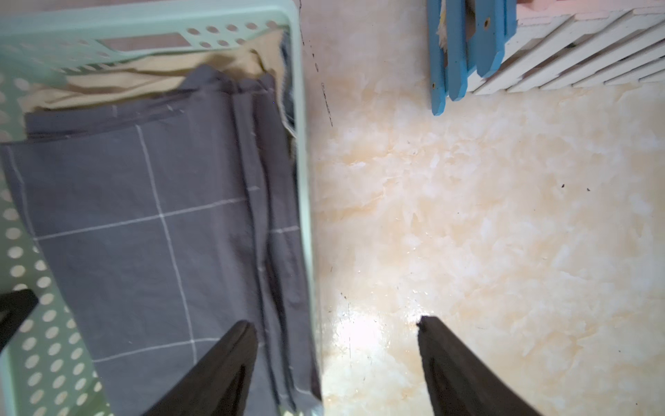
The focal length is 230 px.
The point at (387,331) has a depth from the camera of 25 centimeters.
From where the picture was taken, the point at (377,118) is about 24 centimeters away.
Measured from the camera, the point at (125,142) is 15 centimeters away.
The distance from the camera to the point at (548,157) is 24 centimeters.
The camera sees the point at (383,69) at a depth of 24 centimeters.
The range from the camera to the point at (444,134) is 24 centimeters.
Seen from the camera, the point at (349,113) lies at a depth of 24 centimeters.
In the real scene, the point at (383,69) and the point at (125,142) are separated by 23 centimeters, point to point.
